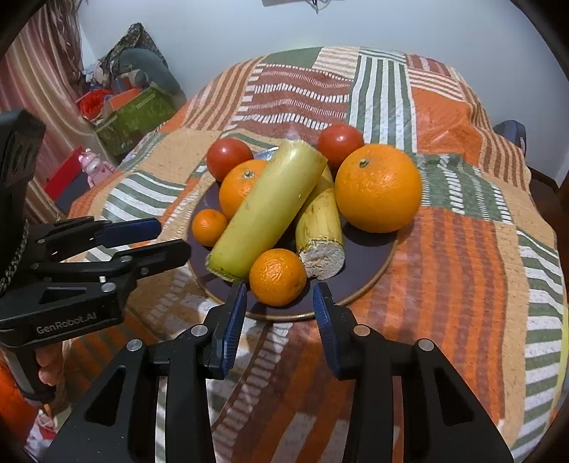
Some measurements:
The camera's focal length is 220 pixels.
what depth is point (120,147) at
~112.8 centimeters

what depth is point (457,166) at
~19.5 centimeters

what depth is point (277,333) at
~13.6 centimeters

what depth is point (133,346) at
~6.2 centimeters

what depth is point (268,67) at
~33.7 centimeters

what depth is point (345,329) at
~7.8 centimeters

